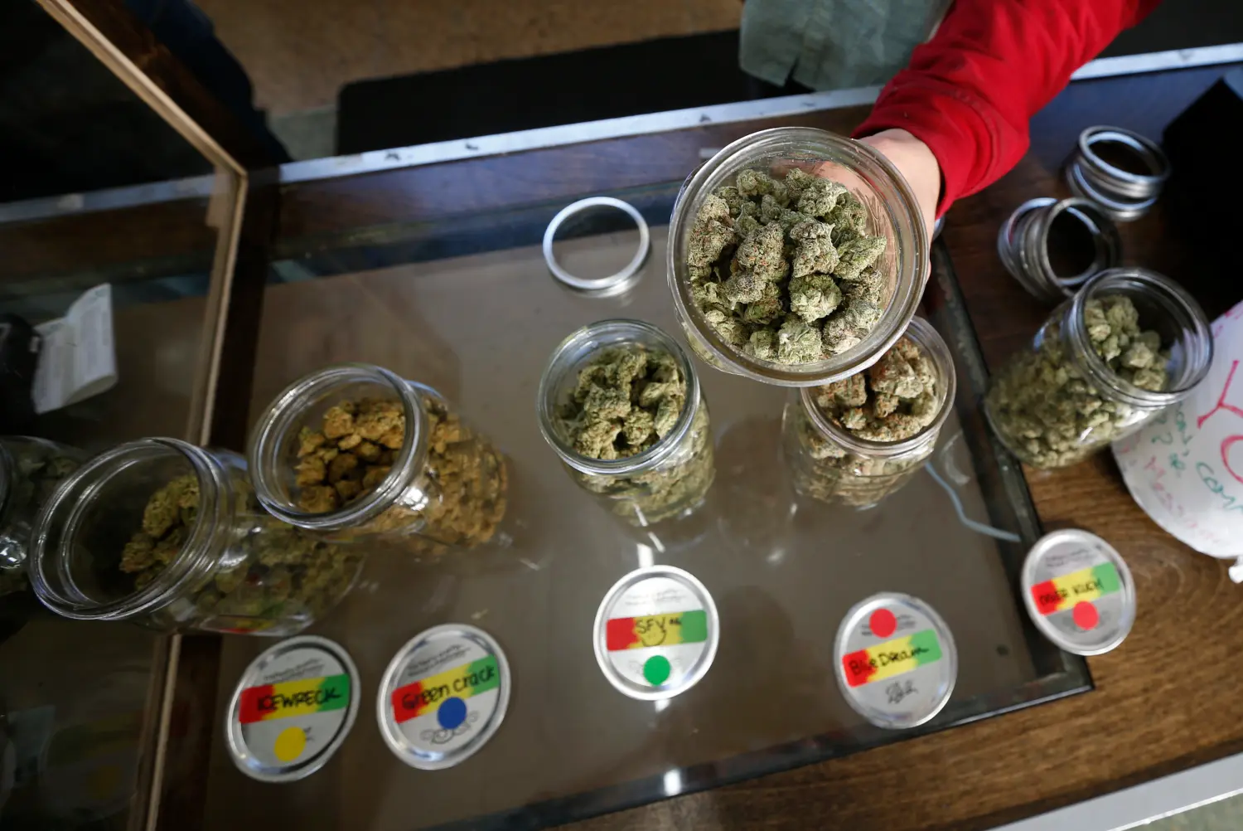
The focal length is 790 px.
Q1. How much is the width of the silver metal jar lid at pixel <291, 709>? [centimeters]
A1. 8.0

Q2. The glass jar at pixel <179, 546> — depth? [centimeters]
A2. 35.8

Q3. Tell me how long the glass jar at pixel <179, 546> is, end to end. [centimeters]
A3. 14.7

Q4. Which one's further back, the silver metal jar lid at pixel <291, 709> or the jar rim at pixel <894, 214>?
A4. silver metal jar lid

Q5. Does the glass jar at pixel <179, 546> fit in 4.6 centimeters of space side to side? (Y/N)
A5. N

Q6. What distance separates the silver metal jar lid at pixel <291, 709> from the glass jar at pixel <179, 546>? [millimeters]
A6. 104

